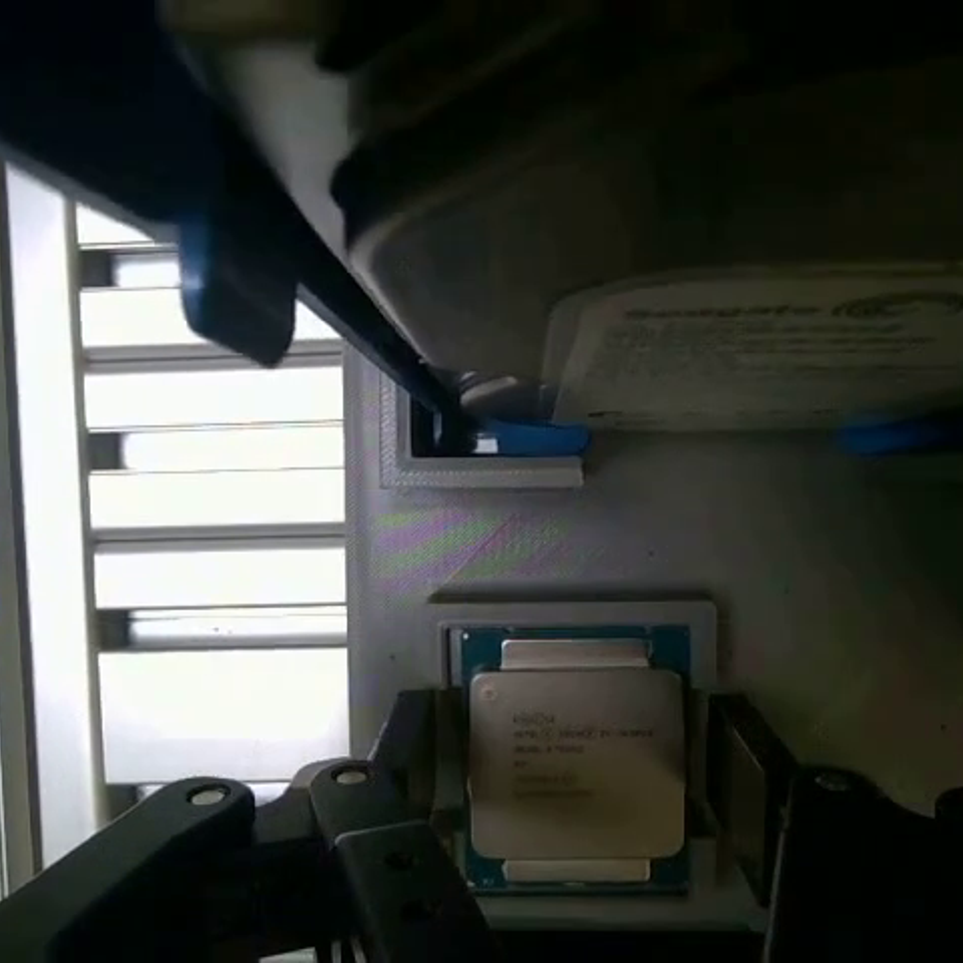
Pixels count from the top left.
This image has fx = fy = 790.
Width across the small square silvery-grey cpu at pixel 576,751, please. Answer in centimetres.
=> The true width of the small square silvery-grey cpu at pixel 576,751 is 4.1 cm.
